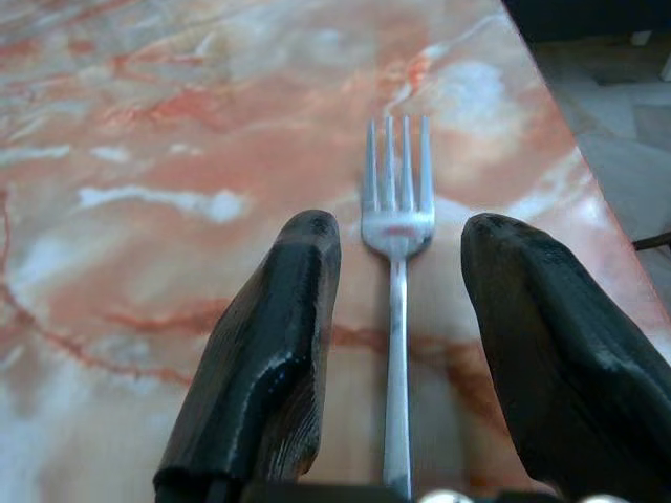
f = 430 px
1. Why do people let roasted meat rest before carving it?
Resting helps the meat hold on to its juices when it is cut.
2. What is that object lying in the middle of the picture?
A fork
3. The shiny silver metal fork at (396, 313) or pixel (424, 79): which one is nearer the camera?
the shiny silver metal fork at (396, 313)
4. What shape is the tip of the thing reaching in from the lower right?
Rounded
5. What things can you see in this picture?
I can see a silver fork lying on a marbled pinkish-orange surface between two black gripper fingers.
6. Which sits closer to the camera, pixel (87, 40) or pixel (427, 250), in this frame?
pixel (427, 250)
